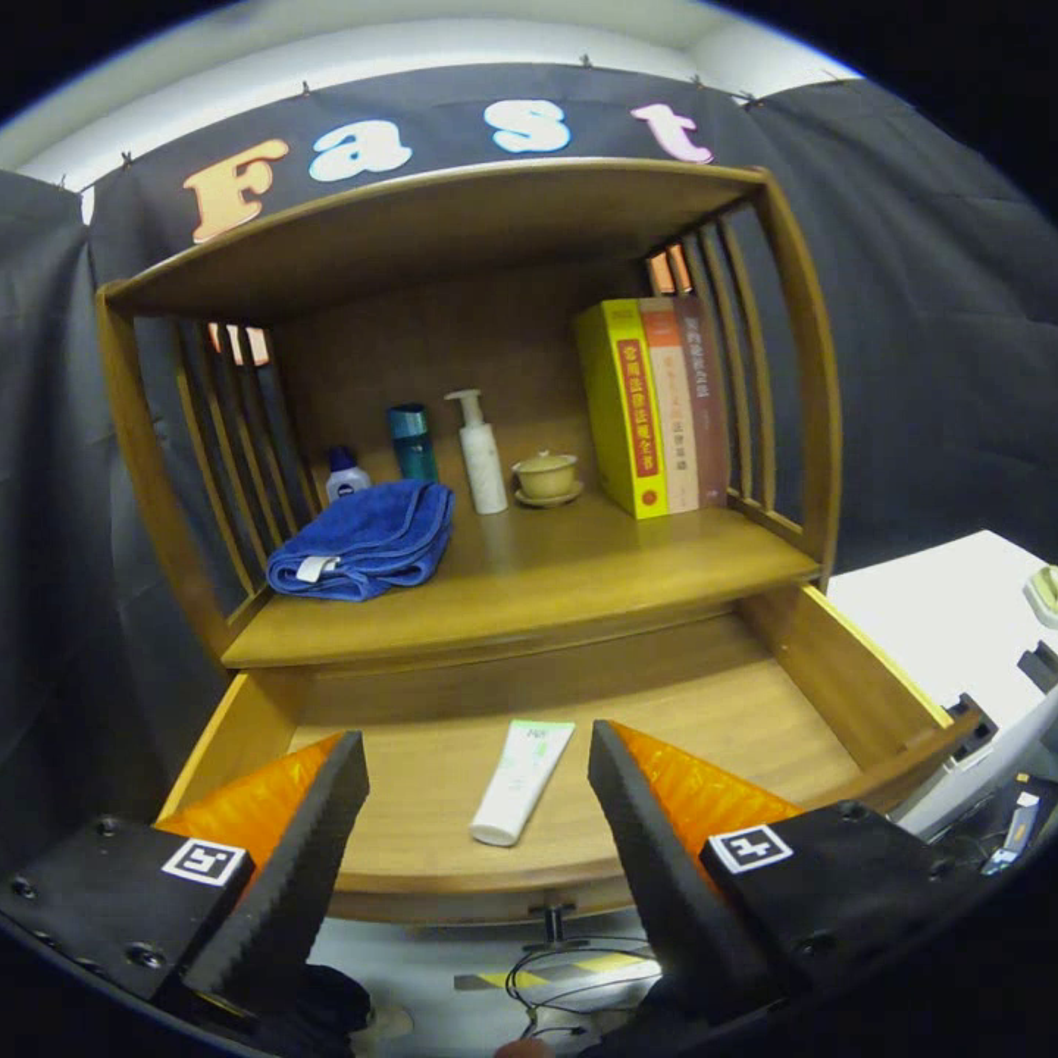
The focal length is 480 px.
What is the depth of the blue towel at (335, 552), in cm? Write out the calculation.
Real size ≈ 20.7 cm
Endpoints: (268, 573), (450, 518)
Size in pixels = √((450 - 268)² + (573 - 518)²) = 190 px
Distance from the camera = focal length · real size / size in pixels = 480 · 20.7 / 190 = 52.3 cm
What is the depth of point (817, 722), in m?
0.310
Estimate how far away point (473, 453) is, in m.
0.652
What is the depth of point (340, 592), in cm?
47.3
